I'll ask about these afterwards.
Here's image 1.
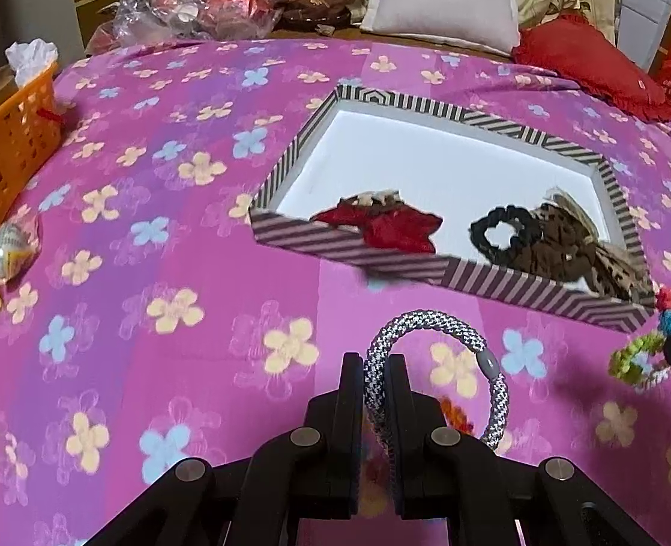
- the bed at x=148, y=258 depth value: 28cm
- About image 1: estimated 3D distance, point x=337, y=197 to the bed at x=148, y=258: 17cm
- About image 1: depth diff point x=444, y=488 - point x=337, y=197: -25cm
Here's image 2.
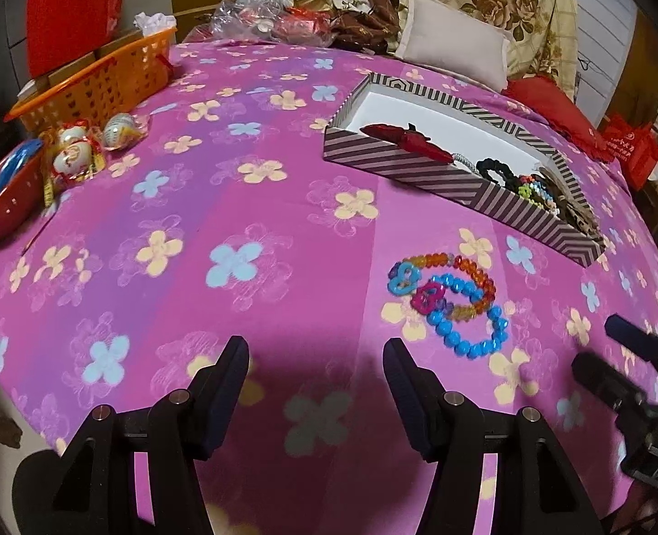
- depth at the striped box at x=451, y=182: 23cm
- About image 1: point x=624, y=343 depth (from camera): 23cm
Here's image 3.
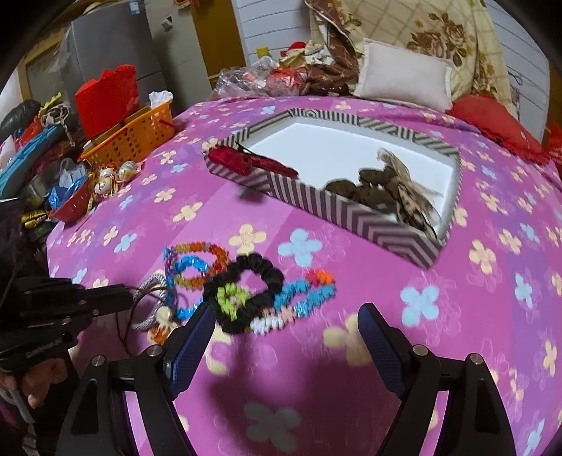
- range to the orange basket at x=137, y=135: 44cm
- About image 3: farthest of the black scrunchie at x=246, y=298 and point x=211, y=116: point x=211, y=116
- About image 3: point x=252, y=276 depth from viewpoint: 18cm
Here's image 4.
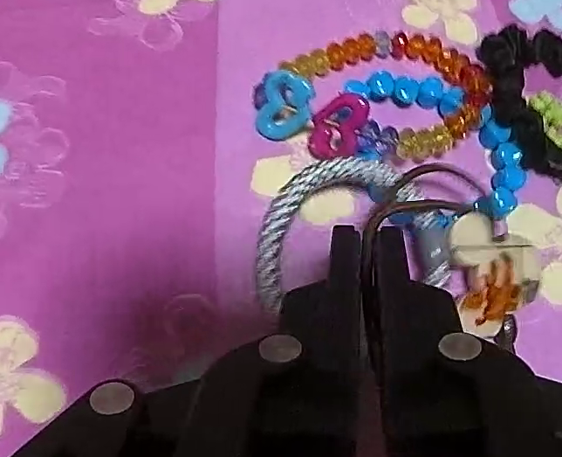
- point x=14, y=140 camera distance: 17cm
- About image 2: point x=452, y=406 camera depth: 7cm
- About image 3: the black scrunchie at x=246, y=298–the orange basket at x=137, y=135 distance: 58cm
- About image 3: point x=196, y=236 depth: 23cm
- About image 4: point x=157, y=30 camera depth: 19cm
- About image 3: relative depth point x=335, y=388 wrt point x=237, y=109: -49cm
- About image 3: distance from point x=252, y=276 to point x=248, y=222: 7cm
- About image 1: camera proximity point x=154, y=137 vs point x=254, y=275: point x=254, y=275
